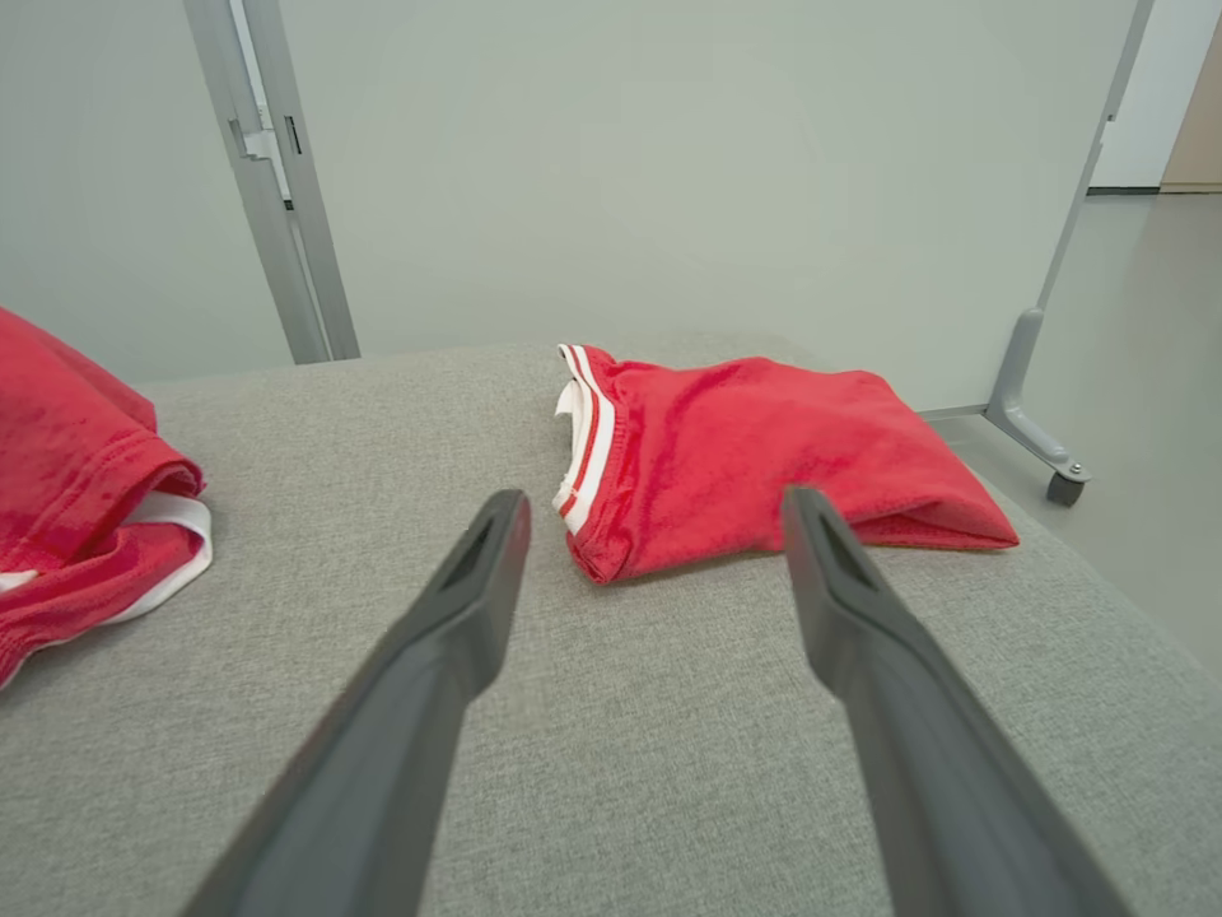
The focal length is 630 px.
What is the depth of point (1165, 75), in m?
2.729
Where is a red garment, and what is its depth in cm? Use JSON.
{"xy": [12, 530], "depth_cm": 23.3}
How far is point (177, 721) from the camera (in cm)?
20.4
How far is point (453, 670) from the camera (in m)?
0.079
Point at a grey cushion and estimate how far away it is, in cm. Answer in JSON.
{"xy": [657, 791], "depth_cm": 19.6}
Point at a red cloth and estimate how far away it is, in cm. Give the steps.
Position in the image: (696, 437)
Edge pixels: (572, 463), (976, 480)
Size in the image = √((976 − 572)² + (480 − 463)²) = 404 px
Physical size ≈ 19.5 cm
Depth = focal length × physical size / size in the image = 630 × 19.5 / 404 = 30.4 cm
